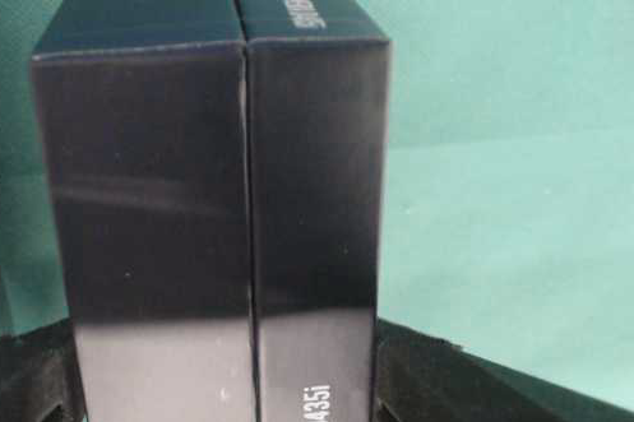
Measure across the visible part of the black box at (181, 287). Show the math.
Actual size ≈ 2.9 cm
Edge pixels: (68, 291), (249, 286)
Size in pixels = sqrt((249 - 68)^2 + (291 - 286)^2) = 181 px
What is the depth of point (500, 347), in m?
0.307
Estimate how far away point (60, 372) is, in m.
0.148
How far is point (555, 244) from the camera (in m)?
0.290
